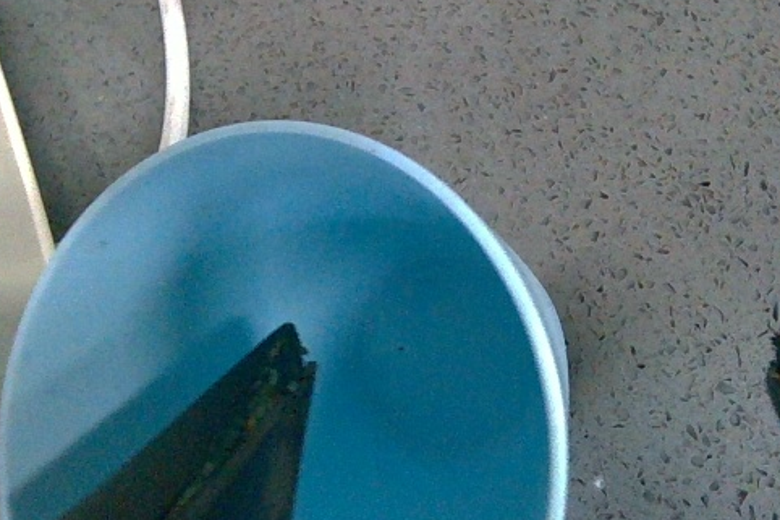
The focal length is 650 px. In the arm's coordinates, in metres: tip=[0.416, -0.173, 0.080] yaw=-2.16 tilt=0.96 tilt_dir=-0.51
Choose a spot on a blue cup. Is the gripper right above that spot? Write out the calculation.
Blue cup: at (293, 235)
Spot straight below the gripper: (526, 390)
Gap right in the picture ≈ -0.045 m
Gap up in the picture ≈ 0.022 m
Picture right, in the arm's axes = (cos(yaw), sin(yaw)) = (cos(-2.16), sin(-2.16)) = (-0.556, -0.831)
Picture up, in the arm's axes = (-sin(yaw), cos(yaw)) = (0.831, -0.556)
Move = gap right × picture right + gap up × picture up = -0.045 × (-0.556, -0.831) + 0.022 × (0.831, -0.556) = (0.043, 0.025) m
Goal = tip + move = (0.416, -0.173) + (0.043, 0.025) = (0.459, -0.148) m
Distance to move = √(0.043² + 0.025²) = 0.050 m
Lined up (within 0.02 m)? 0.050 ≥ 0.02, so no
